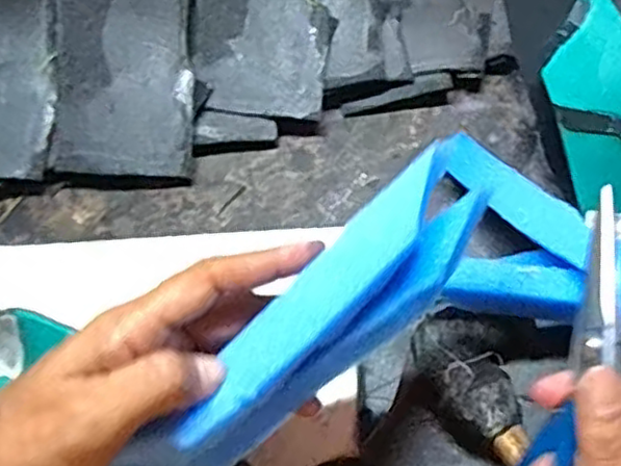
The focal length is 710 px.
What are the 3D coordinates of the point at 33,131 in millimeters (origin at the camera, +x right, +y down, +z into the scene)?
(-172, -66, 488)

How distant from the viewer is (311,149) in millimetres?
491

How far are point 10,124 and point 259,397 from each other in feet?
0.972

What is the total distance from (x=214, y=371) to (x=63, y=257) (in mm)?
205

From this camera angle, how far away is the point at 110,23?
1.567ft

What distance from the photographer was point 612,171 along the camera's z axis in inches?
15.63

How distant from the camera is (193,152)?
0.488m

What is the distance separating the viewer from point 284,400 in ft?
0.977

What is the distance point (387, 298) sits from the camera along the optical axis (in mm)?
293

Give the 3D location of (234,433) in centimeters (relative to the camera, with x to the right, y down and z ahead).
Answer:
(-2.8, 8.0, 29.6)

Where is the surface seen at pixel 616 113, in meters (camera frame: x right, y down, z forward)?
(0.177, -0.069, 0.385)

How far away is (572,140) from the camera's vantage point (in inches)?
15.30

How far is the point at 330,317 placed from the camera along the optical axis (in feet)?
0.922

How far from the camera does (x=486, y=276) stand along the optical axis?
0.361 meters
